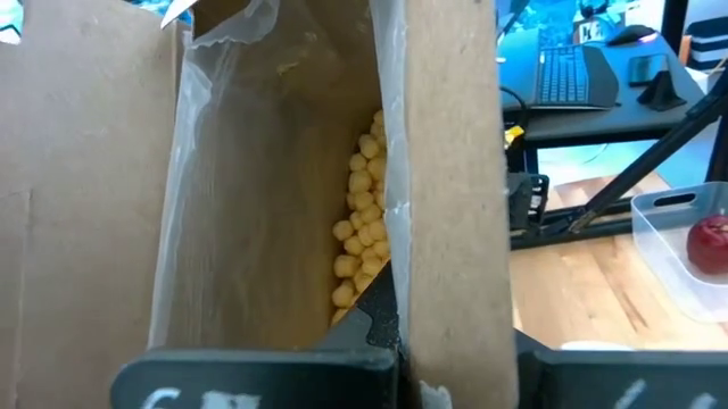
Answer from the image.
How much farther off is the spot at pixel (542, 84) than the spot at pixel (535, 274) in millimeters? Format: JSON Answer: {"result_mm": 346}
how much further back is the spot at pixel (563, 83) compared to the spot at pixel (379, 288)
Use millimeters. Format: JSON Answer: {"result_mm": 864}
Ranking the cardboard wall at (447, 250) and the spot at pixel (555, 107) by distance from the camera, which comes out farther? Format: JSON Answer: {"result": "spot at pixel (555, 107)"}
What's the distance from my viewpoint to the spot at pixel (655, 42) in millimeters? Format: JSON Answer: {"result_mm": 1045}
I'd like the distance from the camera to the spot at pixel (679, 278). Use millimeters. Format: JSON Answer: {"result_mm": 477}
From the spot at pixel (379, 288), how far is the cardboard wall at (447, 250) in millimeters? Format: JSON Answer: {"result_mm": 33}
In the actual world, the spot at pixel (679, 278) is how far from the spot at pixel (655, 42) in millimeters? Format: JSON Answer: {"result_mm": 907}
